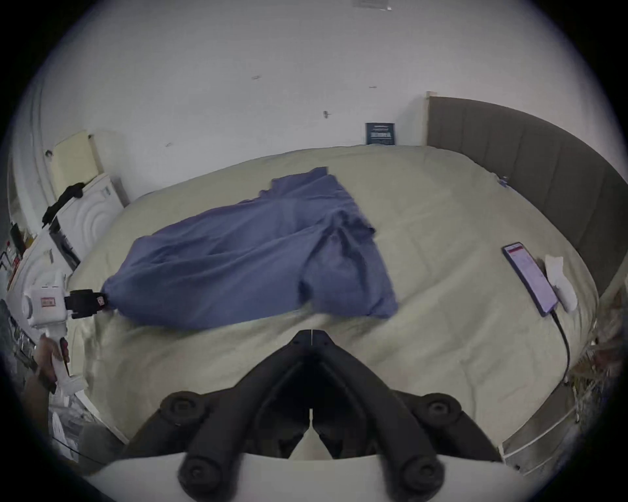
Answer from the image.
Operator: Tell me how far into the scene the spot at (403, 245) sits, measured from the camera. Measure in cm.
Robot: The spot at (403, 245) lies at roughly 28.1 centimetres from the camera.
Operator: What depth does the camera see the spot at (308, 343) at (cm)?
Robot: In camera coordinates, the spot at (308, 343) has a depth of 9.2 centimetres.
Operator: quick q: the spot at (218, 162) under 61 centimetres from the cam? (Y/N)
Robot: N
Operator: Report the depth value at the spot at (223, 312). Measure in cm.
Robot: The camera sees the spot at (223, 312) at a depth of 21.7 centimetres.
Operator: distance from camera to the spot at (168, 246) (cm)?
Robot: From where the picture was taken, the spot at (168, 246) is about 29.5 centimetres away.
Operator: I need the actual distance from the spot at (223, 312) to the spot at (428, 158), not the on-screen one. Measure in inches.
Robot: The actual distance between the spot at (223, 312) and the spot at (428, 158) is close to 31.8 inches.
